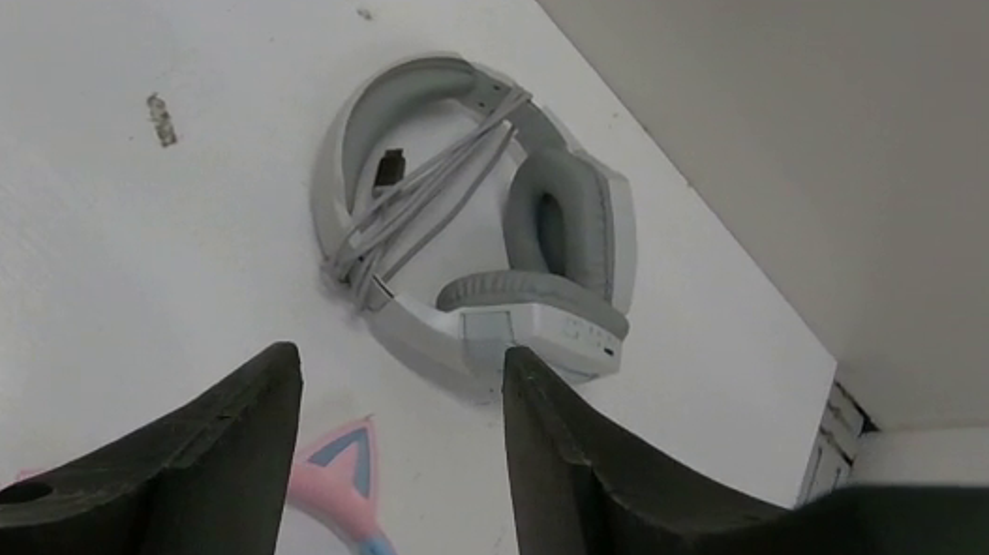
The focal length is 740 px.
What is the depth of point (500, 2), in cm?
56.7
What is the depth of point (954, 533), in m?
0.032
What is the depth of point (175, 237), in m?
0.396
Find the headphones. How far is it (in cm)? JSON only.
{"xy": [563, 299], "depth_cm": 40.6}
